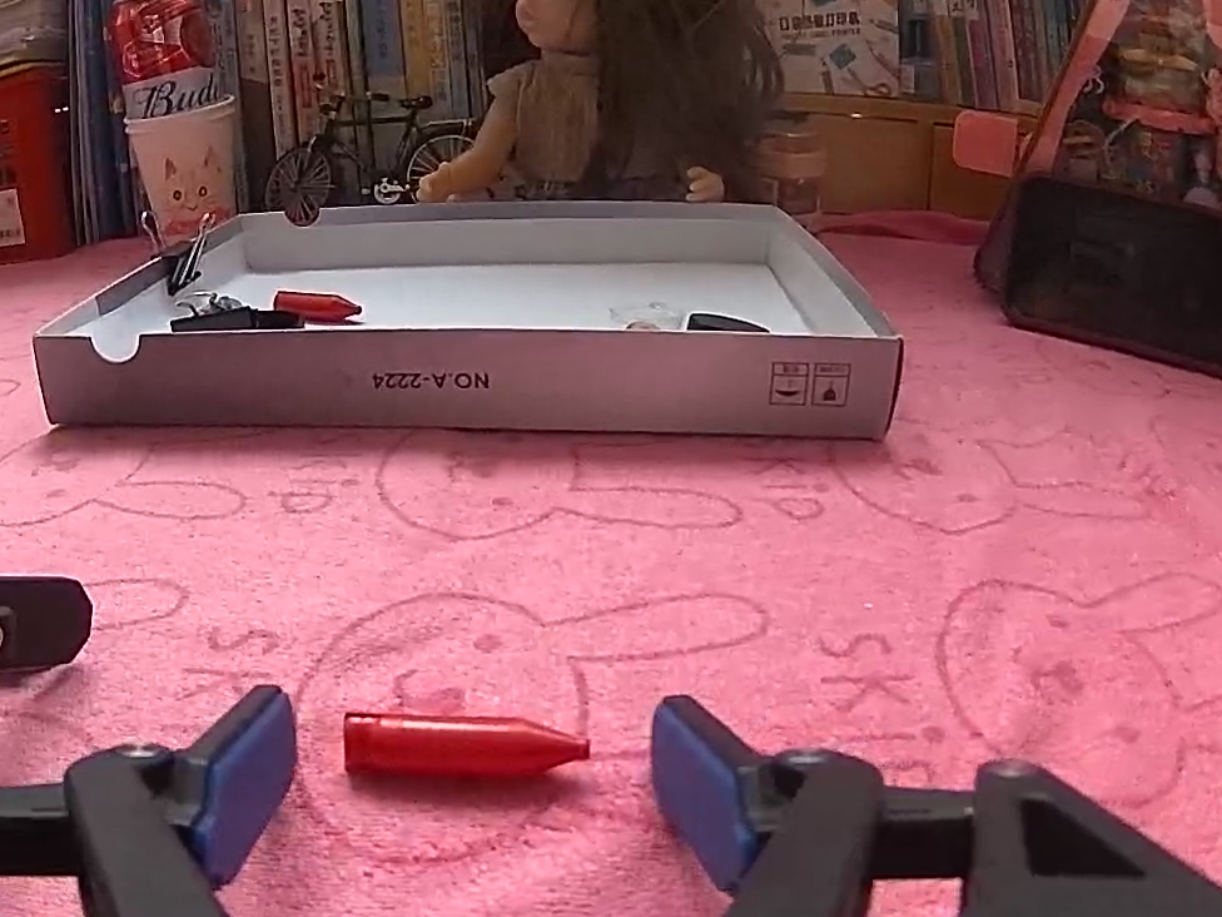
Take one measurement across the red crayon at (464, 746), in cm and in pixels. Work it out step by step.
Real span ≈ 4.5 cm
Opposite edges: (345, 743), (589, 750)
Span in pixels = √((589 - 345)² + (750 - 743)²) = 244 px
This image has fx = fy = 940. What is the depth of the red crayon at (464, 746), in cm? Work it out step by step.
Depth = focal length × real span / span in pixels = 940 × 4.5 / 244 = 17.3 cm
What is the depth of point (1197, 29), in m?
0.32
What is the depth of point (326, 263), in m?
0.51
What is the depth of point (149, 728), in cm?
18.2
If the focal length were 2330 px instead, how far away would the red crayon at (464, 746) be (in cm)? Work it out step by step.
Depth = focal length × real span / span in pixels = 2330 × 4.5 / 244 = 43.0 cm
